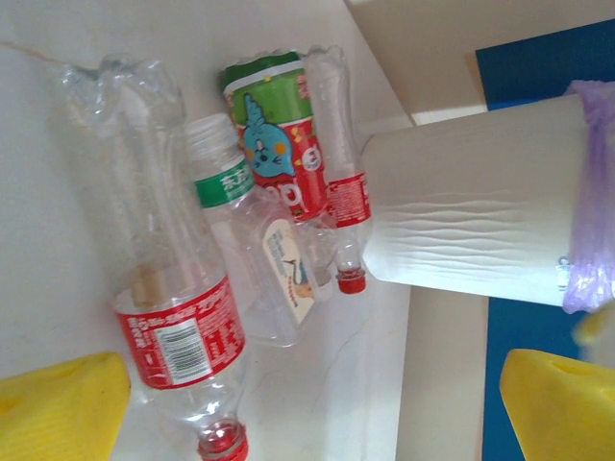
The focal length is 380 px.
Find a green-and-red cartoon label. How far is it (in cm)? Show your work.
Location: (267, 100)
Edges: (260, 70), (310, 218)
Size in the image = sqrt((310 - 260)^2 + (218 - 70)^2) = 156 px
Physical size: about 11.3 cm
Distance from the camera = focal length * physical size / size in the image = 380 * 11.3 / 156 = 27.5 cm
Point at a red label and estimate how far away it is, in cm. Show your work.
Location: (183, 345)
Edges: (133, 355), (240, 320)
Size in the image = sqrt((240 - 133)^2 + (355 - 320)^2) = 113 px
Physical size: about 5.7 cm
Distance from the camera = focal length * physical size / size in the image = 380 * 5.7 / 113 = 19.2 cm
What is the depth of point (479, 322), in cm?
69.6
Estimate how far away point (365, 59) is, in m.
0.521
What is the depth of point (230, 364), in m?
0.207
